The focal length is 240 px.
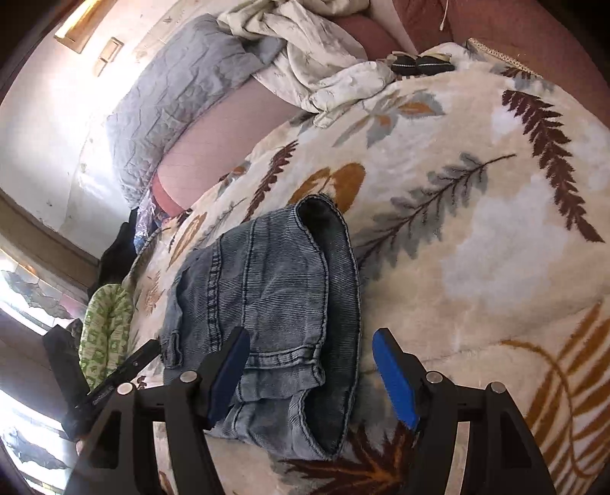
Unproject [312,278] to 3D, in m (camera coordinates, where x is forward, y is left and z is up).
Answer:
(0.172, -0.002, -0.007)

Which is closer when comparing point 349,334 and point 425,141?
point 349,334

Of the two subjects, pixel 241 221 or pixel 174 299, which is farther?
pixel 241 221

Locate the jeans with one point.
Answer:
(267,304)

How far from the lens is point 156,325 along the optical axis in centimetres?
40.9

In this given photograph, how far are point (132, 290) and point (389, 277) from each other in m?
0.789

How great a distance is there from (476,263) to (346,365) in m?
0.109

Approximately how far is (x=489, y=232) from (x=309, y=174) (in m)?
0.236

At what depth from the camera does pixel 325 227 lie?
17.8cm

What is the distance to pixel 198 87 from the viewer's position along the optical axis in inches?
14.17

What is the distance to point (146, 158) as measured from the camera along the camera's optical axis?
48.5cm

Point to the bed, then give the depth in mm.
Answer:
[477, 235], 133 mm

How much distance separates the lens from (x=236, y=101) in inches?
16.34

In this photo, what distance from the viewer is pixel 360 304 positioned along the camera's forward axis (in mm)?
154

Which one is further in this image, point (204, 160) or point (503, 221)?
point (204, 160)

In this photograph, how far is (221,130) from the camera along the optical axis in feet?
1.508

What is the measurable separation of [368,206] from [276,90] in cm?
38.5

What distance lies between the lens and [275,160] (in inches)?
15.57

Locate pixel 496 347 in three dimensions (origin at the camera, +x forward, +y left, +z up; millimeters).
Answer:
(93, -104, -44)
